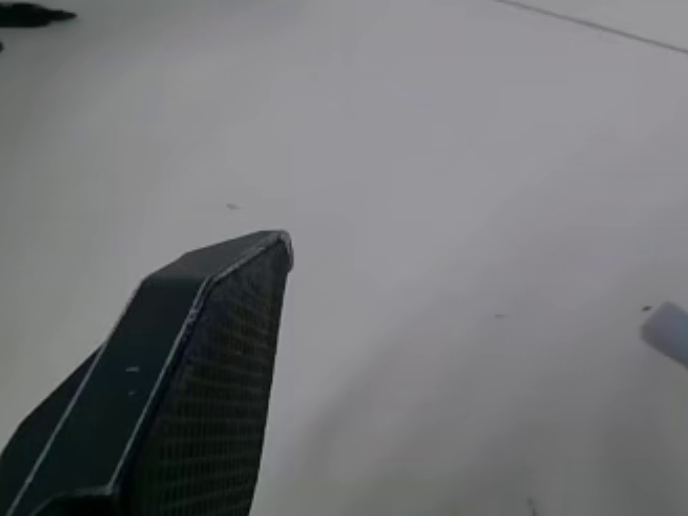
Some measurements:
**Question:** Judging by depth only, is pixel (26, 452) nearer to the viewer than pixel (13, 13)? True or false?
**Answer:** true

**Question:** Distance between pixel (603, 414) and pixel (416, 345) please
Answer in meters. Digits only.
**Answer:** 0.050

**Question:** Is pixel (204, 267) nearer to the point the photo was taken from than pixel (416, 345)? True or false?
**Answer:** true

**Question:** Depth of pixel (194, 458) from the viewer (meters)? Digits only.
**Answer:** 0.072

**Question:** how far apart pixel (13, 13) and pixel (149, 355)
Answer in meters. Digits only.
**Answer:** 0.348

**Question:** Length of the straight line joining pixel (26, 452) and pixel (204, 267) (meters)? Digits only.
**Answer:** 0.026

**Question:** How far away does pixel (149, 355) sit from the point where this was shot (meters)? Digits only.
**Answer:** 0.070

